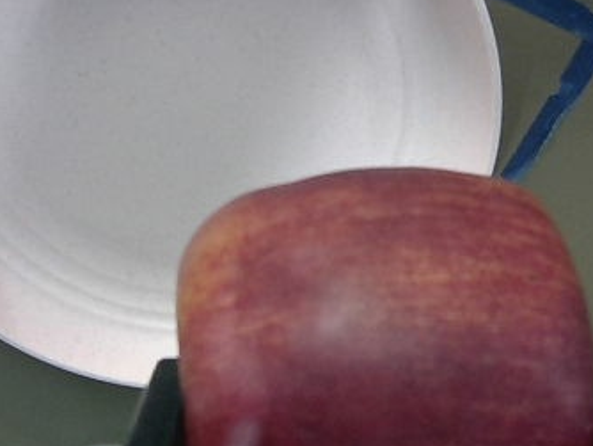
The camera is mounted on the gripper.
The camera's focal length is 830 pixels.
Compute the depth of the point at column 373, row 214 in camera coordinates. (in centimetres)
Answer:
13.6 cm
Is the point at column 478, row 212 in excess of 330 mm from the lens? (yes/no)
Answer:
no
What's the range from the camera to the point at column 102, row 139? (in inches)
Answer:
11.0 in
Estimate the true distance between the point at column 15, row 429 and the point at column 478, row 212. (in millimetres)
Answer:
269 mm
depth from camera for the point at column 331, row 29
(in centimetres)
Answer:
26.3 cm
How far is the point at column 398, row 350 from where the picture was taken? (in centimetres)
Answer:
12.7 cm
